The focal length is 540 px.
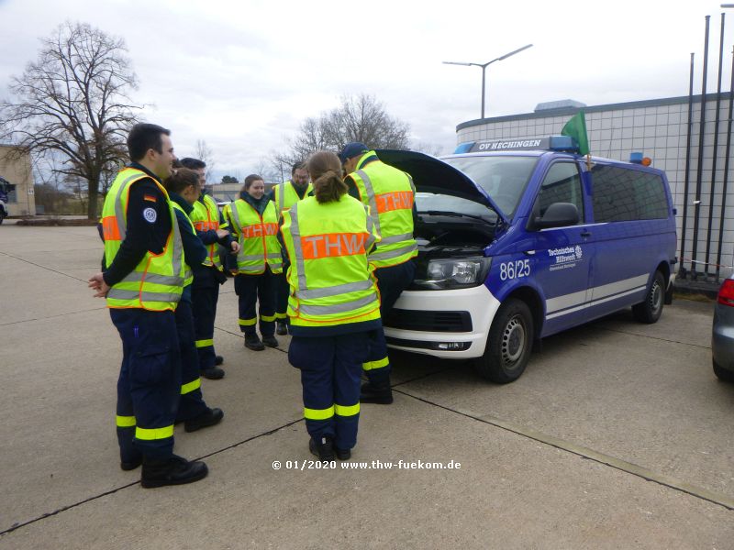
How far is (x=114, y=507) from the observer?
111 inches

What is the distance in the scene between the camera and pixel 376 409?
405 centimetres

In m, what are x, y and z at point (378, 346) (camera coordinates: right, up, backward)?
(0.08, -0.53, -4.01)

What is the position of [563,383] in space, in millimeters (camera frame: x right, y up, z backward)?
(1658, -916, -4566)

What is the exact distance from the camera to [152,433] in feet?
9.73

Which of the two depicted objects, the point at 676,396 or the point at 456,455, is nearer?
the point at 456,455

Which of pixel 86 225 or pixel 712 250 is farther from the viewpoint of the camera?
pixel 86 225

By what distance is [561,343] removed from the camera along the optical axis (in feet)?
19.1

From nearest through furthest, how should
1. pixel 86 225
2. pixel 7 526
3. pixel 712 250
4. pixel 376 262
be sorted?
1. pixel 7 526
2. pixel 376 262
3. pixel 712 250
4. pixel 86 225

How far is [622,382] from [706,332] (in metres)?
2.58

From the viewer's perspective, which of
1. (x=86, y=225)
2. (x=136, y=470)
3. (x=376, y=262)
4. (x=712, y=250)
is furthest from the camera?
(x=86, y=225)

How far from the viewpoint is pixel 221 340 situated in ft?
19.7

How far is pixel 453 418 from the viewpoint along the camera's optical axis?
12.6ft

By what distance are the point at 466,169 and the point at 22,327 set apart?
5.55 metres

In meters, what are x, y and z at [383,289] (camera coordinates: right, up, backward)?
(0.12, -0.10, -3.94)

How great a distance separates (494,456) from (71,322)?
5739mm

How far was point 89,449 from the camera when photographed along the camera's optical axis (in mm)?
3451

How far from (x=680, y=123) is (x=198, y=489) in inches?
382

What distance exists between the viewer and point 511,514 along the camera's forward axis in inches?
107

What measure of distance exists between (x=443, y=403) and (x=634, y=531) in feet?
5.54

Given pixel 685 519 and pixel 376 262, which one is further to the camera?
pixel 376 262

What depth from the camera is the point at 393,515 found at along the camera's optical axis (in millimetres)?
2727

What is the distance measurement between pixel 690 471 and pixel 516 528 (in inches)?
50.3
